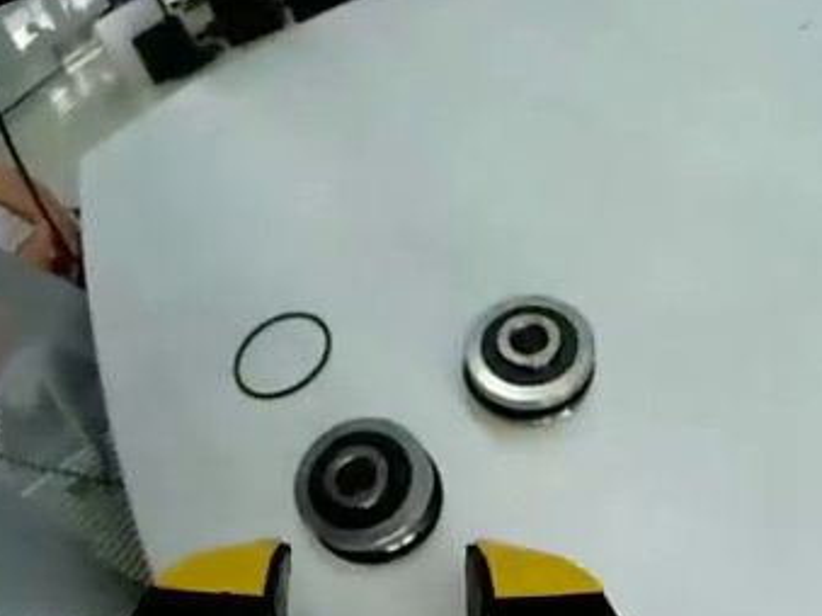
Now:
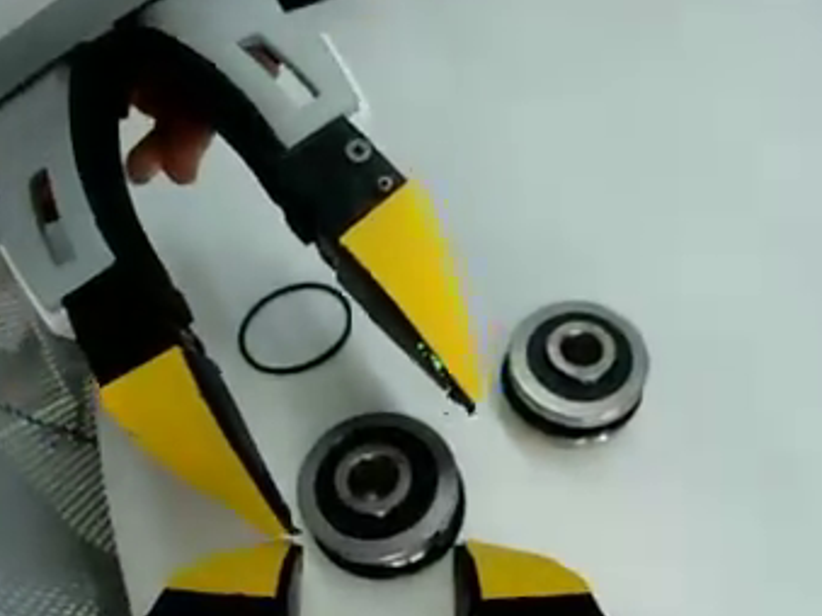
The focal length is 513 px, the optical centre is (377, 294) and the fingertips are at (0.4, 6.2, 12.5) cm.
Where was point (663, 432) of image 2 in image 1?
[618, 405]
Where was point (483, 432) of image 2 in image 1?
[453, 424]
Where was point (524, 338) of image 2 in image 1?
[478, 335]
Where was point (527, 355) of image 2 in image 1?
[481, 351]
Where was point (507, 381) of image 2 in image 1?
[468, 377]
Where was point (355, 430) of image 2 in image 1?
[337, 437]
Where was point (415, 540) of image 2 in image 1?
[399, 525]
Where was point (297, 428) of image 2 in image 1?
[290, 442]
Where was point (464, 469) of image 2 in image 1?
[437, 459]
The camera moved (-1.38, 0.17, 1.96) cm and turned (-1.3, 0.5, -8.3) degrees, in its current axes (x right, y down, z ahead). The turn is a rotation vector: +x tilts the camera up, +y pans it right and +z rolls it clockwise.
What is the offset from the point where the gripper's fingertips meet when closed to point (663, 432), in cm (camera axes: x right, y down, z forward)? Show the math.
In image 1: (618, 405)
Lens distortion: too large to triangulate
Depth by eye ~ 13.3 cm
Right of the camera ~ 8.6 cm
Down from the camera ~ 4.1 cm
Offset = (right, down, depth) - fingertips = (8.6, 4.1, 13.3) - (0.4, 6.2, 12.5) = (8.2, -2.1, 0.8) cm
Is that point where the fingertips would close? no
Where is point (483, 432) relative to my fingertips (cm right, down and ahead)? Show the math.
In image 1: (453, 424)
Lens distortion: small
Without the rotation = (453, 424) rotated by (1.3, -0.5, 8.3) degrees = (429, 421)
Parallax in x = 429 - 483 = -54 px
Pixels from centre = 429 - 377 = 52 px
Depth = (focal length * move right - pixels from centre * move ahead) / parallax = (513 * (-1.38) - 52 * 1.96) / (-54) = (-707.94 - 101.92) / (-54) = -809.86 / (-54) = 15.0 cm
Right of the camera ~ 3.2 cm
Down from the camera ~ 4.2 cm
Offset = (right, down, depth) - fingertips = (3.2, 4.2, 15.0) - (0.4, 6.2, 12.5) = (2.8, -2.0, 2.5) cm
Is that point where the fingertips would close? no
